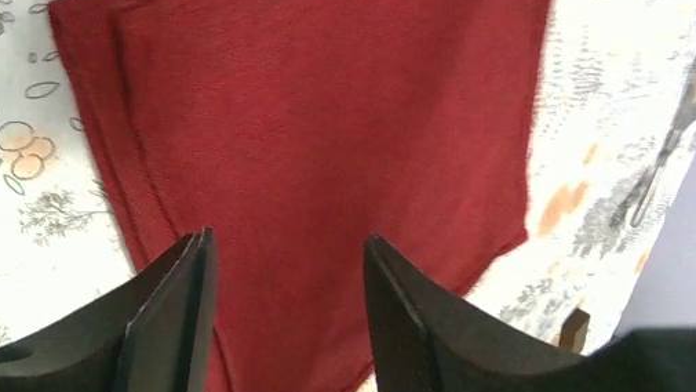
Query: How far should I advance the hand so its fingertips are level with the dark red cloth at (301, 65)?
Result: about 76 millimetres
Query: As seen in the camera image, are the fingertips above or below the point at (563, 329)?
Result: above
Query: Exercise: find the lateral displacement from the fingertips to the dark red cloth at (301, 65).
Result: right by 5 millimetres
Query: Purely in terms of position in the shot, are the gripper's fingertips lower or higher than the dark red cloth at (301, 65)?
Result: lower
